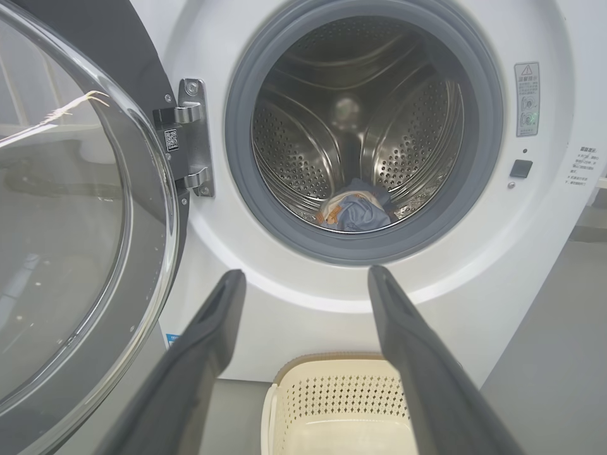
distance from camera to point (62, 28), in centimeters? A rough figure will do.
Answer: 19cm or so.
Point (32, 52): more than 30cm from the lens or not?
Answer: No.
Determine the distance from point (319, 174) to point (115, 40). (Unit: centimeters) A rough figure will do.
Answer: That's roughly 47cm.
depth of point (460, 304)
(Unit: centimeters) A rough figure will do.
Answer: 45cm from the camera.
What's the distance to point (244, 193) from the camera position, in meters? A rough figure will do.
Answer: I'd say 0.39m.
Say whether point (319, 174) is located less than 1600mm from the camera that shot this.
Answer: Yes.
